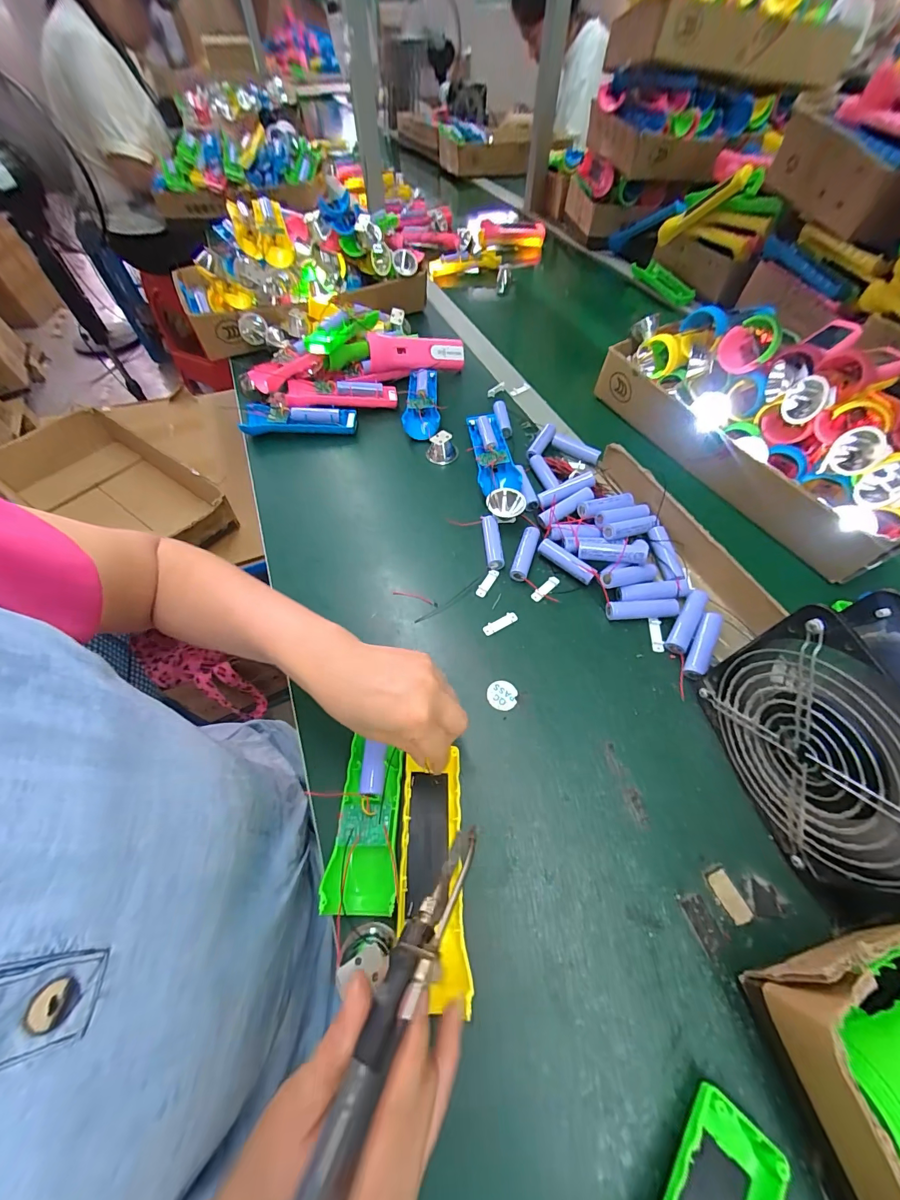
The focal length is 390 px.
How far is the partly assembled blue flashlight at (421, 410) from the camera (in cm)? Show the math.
Edge pixels: (421, 369), (421, 442)
True size ≈ 10.7 cm
Size in pixels = 442 - 369 = 73 px
Distance = focal length * true size / size in pixels = 390 * 10.7 / 73 = 57.2 cm
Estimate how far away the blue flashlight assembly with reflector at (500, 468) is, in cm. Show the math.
Edge pixels: (487, 414), (508, 520)
True size ≈ 13.7 cm
Size in pixels = sqrt((508 - 487)^2 + (520 - 414)^2) = 108 px
Distance = focal length * true size / size in pixels = 390 * 13.7 / 108 = 49.5 cm
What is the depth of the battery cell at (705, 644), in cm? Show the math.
Edge pixels: (717, 612), (690, 678)
True size ≈ 6.5 cm
Size in pixels = sqrt((717 - 690)^2 + (678 - 612)^2) = 71 px
Distance = focal length * true size / size in pixels = 390 * 6.5 / 71 = 35.7 cm
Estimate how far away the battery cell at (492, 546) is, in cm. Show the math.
Edge pixels: (489, 514), (497, 571)
True size ≈ 6.4 cm
Size in pixels = sqrt((497 - 489)^2 + (571 - 514)^2) = 58 px
Distance = focal length * true size / size in pixels = 390 * 6.4 / 58 = 43.0 cm
